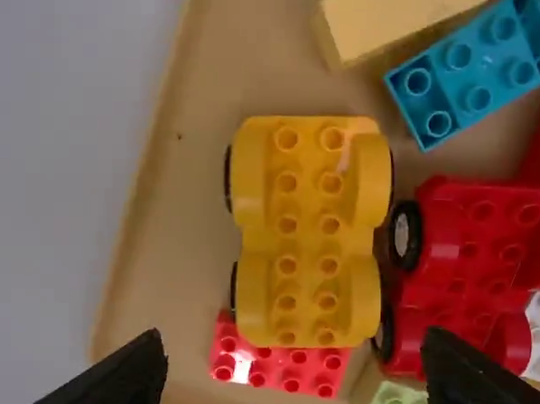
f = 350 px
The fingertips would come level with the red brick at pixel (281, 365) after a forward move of 0.05m.
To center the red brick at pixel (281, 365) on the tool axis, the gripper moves 0.01m to the left and 0.06m down.
